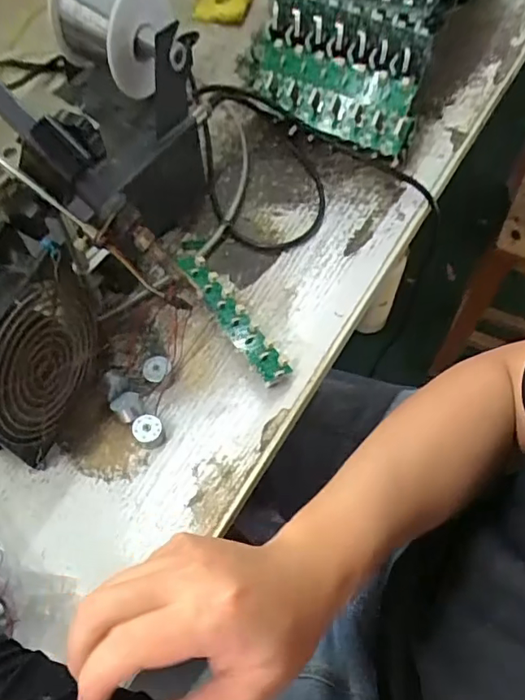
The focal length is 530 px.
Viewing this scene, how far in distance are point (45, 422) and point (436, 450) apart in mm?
277

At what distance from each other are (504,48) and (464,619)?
527 mm

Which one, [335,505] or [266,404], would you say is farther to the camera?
[266,404]

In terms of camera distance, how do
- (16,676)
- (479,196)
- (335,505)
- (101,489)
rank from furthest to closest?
(479,196), (101,489), (335,505), (16,676)

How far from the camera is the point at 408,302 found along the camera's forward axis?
141.1 centimetres

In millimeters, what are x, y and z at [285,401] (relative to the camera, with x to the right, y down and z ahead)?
(18, 49, 426)

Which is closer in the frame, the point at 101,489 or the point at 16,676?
the point at 16,676

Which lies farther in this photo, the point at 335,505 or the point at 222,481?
the point at 222,481

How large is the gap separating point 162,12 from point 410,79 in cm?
20.3

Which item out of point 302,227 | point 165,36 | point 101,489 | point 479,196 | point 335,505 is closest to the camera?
point 335,505

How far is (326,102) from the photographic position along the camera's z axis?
0.526m

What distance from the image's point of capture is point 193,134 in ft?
1.648

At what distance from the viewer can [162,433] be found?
0.410 metres

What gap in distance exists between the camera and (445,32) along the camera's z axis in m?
0.619

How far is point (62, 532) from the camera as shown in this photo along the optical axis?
1.208 feet

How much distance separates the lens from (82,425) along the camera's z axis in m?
0.416

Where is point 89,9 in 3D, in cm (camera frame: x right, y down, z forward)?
(-12.2, -21.6, 46.5)

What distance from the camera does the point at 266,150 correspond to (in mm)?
560

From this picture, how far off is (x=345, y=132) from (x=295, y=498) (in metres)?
0.335

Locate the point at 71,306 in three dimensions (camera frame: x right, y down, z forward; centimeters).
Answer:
(-13.1, -1.9, 38.6)

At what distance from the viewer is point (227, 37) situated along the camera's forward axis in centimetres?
64.9

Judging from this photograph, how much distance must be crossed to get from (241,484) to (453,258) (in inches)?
45.39

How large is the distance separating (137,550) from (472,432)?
24.8 cm
